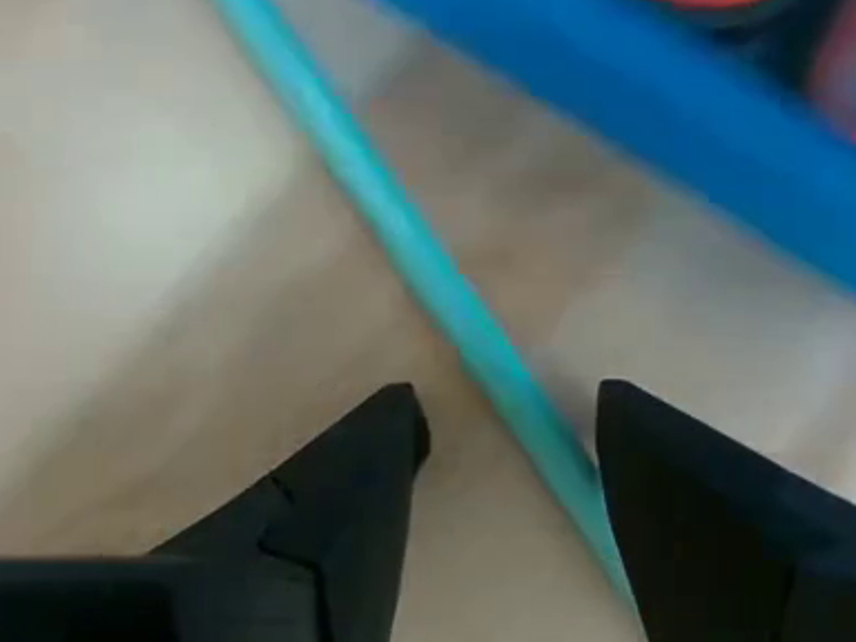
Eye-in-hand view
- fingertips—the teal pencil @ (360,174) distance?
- Looks like 42 mm.
